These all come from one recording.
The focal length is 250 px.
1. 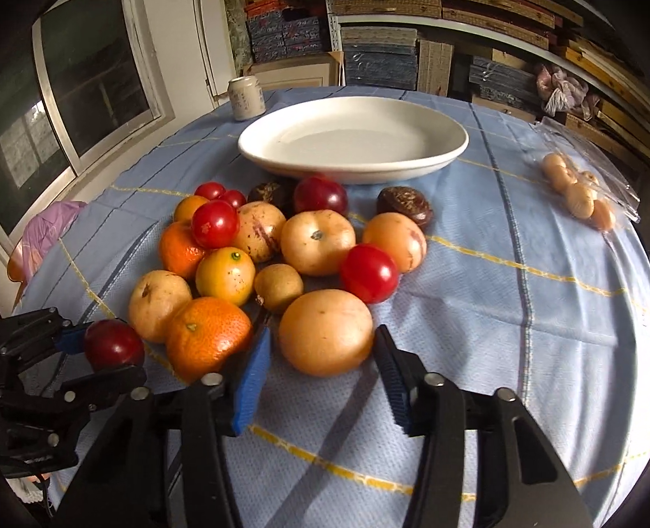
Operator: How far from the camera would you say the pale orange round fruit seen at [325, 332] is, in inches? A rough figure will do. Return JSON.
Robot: {"estimate_in": 4}
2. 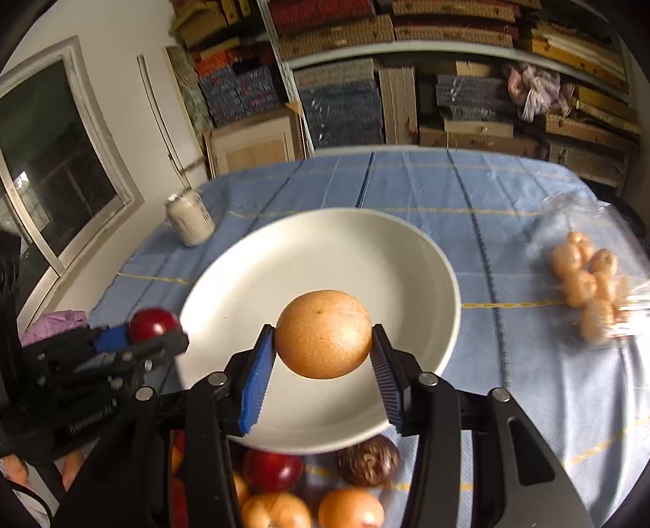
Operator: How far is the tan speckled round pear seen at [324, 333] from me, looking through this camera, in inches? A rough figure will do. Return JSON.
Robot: {"estimate_in": 4}
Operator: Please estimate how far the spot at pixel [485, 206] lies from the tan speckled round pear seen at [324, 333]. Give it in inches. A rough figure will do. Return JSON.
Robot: {"estimate_in": 13}
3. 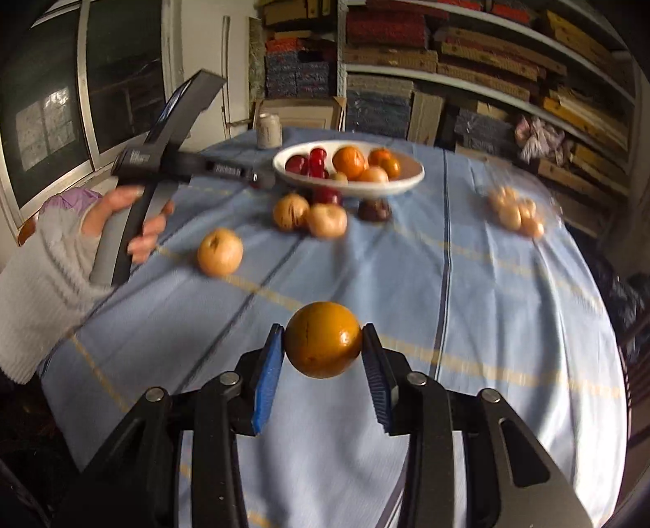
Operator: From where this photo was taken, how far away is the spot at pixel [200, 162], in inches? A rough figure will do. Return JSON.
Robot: {"estimate_in": 7}
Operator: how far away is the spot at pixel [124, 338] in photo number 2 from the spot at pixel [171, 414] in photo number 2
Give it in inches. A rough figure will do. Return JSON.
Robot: {"estimate_in": 5}
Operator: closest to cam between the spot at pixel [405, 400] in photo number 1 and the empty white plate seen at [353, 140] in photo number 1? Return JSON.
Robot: {"estimate": "spot at pixel [405, 400] in photo number 1"}
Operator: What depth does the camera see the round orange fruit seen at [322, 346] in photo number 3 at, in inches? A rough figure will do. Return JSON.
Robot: {"estimate_in": 4}
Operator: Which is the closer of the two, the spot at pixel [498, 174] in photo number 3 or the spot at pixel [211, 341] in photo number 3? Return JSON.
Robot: {"estimate": "spot at pixel [211, 341] in photo number 3"}
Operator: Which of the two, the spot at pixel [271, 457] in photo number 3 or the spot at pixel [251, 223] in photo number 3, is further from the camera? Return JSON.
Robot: {"estimate": "spot at pixel [251, 223] in photo number 3"}
